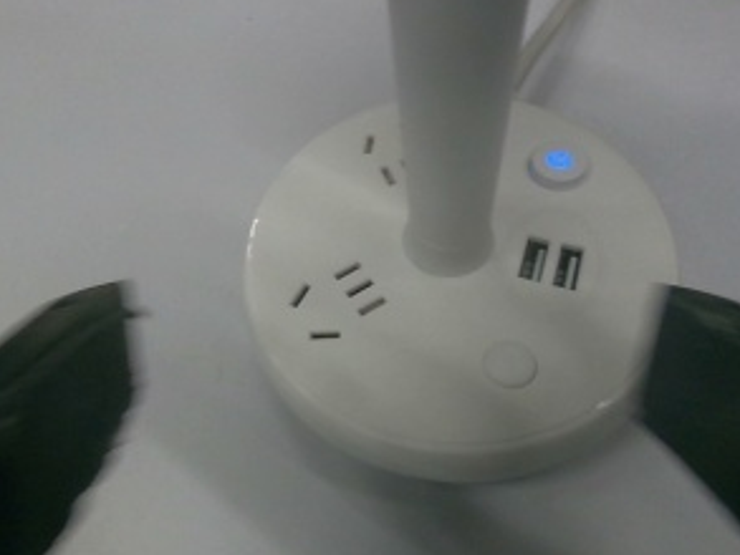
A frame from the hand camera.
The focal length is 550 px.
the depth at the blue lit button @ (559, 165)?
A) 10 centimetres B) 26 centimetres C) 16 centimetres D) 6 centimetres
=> C
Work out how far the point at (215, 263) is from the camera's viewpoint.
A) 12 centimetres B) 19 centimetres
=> B
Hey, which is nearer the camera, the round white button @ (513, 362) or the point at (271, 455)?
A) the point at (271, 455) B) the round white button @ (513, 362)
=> B
